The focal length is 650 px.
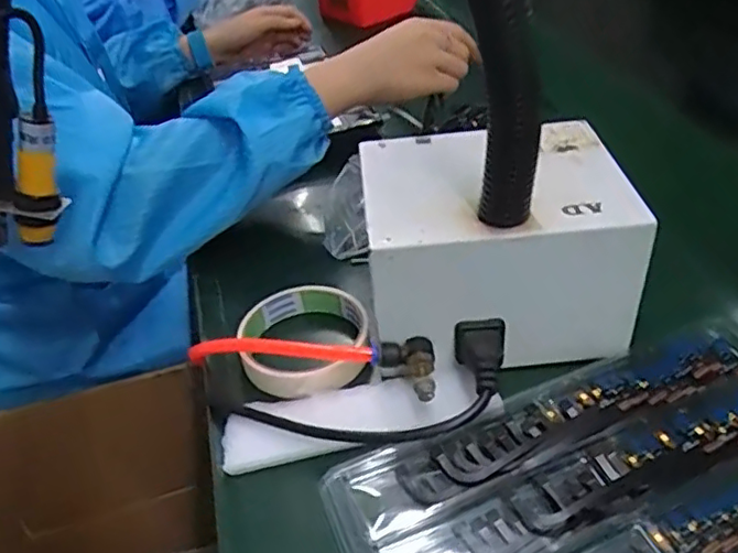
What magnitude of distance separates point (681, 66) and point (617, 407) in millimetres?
1300

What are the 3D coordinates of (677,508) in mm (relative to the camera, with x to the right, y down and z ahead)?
(152, 114, 320)

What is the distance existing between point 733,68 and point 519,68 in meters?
1.305

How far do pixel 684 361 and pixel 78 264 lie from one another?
1.393 feet

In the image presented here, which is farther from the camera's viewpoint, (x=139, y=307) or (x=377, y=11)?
(x=377, y=11)

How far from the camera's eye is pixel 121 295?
67.2 centimetres

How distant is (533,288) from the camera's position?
371 mm

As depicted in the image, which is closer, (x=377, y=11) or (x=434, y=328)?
(x=434, y=328)

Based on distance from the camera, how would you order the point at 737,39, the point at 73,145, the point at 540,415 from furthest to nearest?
the point at 737,39 > the point at 73,145 > the point at 540,415

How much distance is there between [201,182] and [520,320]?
0.268 meters

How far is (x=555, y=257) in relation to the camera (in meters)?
0.356

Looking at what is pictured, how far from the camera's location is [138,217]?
1.596 ft

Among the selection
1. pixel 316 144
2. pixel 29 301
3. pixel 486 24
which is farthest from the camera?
pixel 29 301

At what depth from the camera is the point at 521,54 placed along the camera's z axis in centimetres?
30.4

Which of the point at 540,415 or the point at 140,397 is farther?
the point at 140,397

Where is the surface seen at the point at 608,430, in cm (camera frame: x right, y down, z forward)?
(13.1, 8.4, 35.6)

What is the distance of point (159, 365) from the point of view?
70.5 cm

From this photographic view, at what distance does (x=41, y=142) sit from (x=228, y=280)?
325 millimetres

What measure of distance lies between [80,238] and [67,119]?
0.286 feet

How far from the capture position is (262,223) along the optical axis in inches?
23.19

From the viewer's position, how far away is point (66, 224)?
1.527ft

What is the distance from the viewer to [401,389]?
393 mm

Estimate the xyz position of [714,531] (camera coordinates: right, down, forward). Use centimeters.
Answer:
(16.6, 12.3, 31.3)
